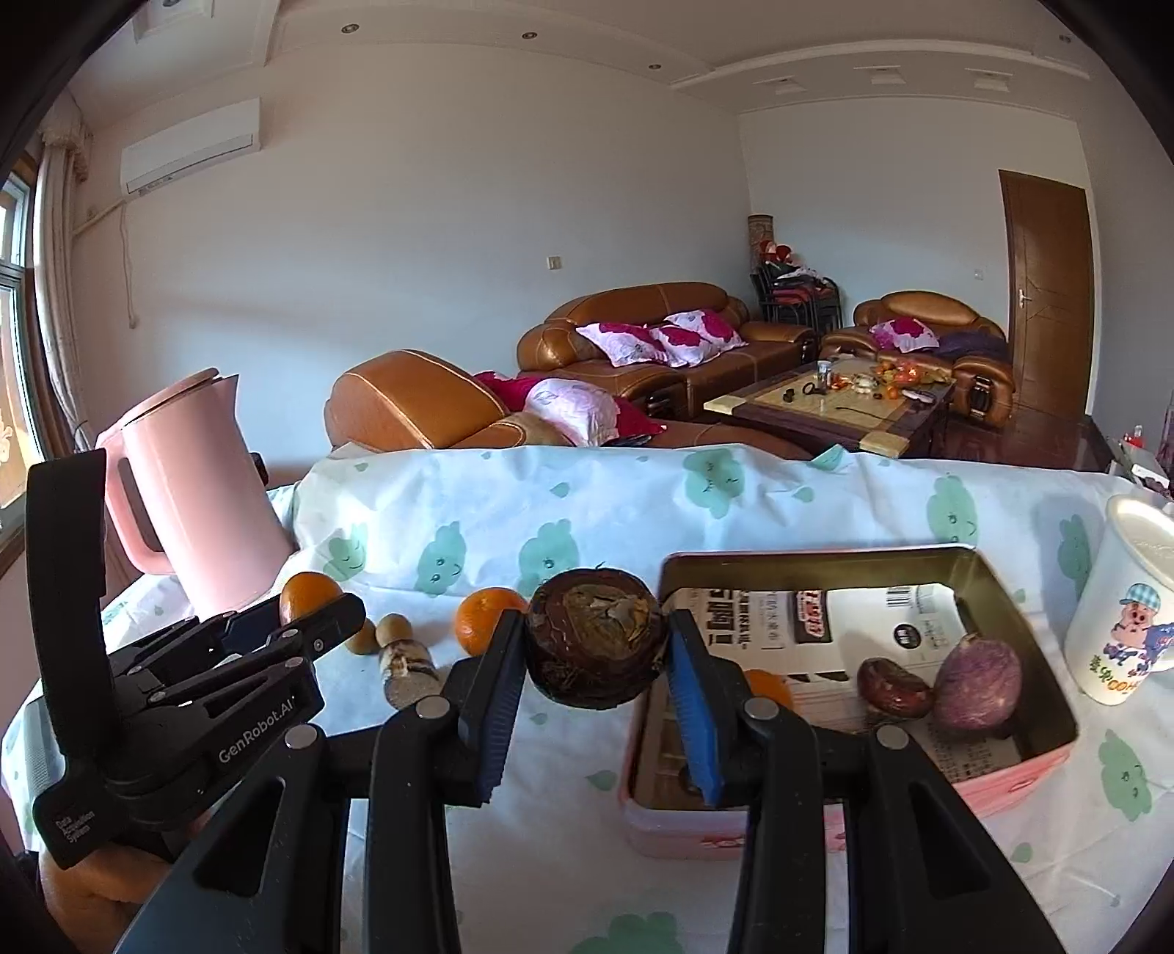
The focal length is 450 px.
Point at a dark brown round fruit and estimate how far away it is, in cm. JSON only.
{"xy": [596, 624], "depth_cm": 10.6}
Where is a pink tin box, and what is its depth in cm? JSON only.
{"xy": [666, 820], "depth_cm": 11.9}
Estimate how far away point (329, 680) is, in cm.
24.4
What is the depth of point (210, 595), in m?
0.306
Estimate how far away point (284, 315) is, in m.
1.717
